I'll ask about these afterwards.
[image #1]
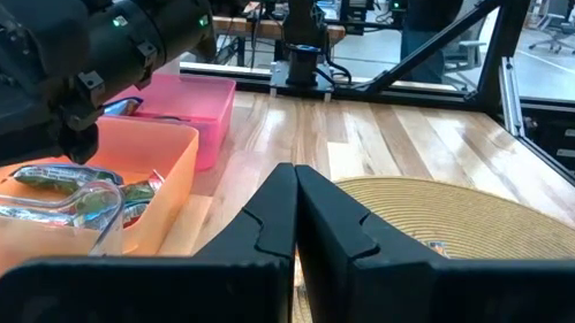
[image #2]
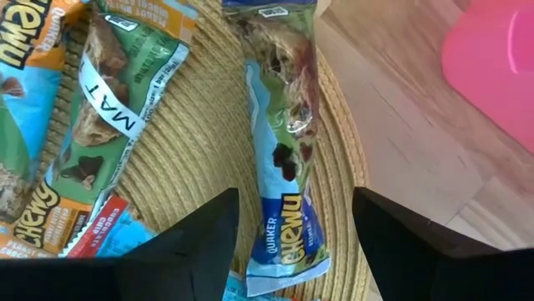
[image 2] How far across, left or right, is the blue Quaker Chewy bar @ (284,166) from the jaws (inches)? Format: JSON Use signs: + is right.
{"right_in": -0.2}
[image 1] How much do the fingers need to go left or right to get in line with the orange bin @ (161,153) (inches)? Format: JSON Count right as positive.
{"right_in": -5.2}
